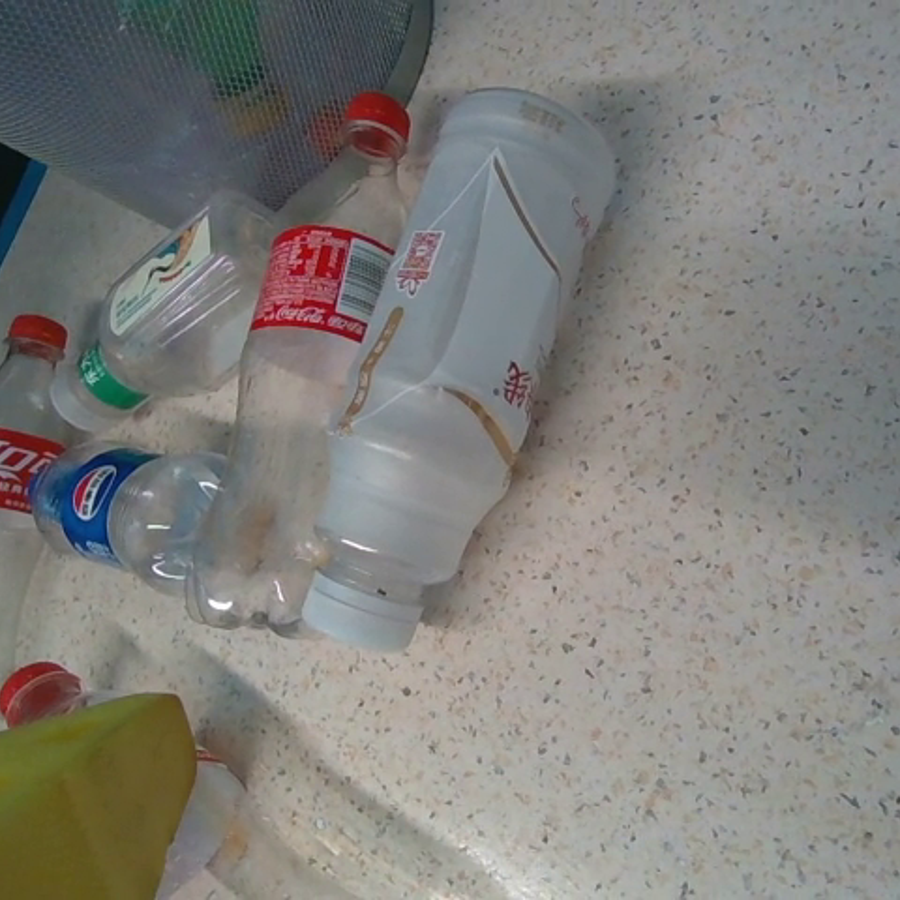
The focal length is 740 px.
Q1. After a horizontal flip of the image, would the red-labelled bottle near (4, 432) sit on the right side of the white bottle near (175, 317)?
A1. yes

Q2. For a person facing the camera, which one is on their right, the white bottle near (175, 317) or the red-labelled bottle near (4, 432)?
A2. the red-labelled bottle

